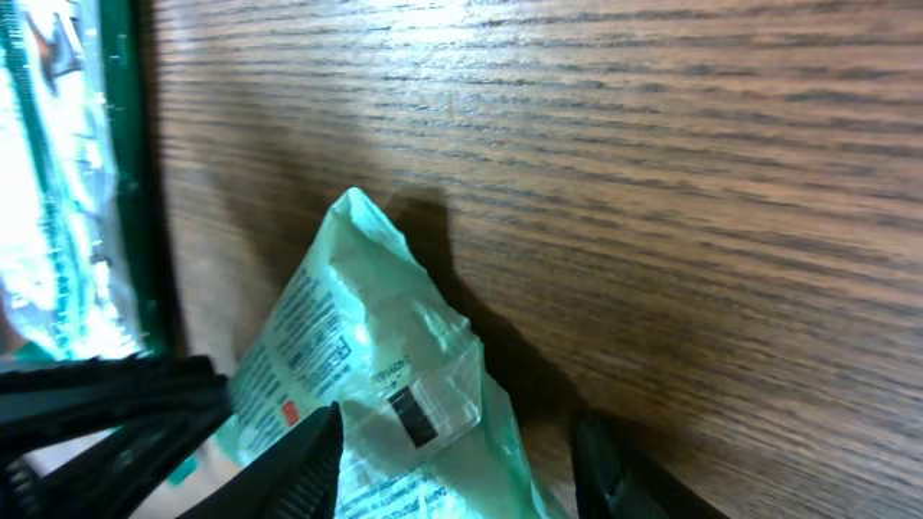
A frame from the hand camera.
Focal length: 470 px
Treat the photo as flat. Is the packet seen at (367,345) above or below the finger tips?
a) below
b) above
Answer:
b
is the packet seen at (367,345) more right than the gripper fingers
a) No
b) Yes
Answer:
a
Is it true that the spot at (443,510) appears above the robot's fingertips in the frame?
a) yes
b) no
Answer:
b
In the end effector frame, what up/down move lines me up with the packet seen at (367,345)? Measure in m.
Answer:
0.02 m up
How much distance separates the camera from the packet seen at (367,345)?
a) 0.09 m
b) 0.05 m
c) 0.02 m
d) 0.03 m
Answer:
a
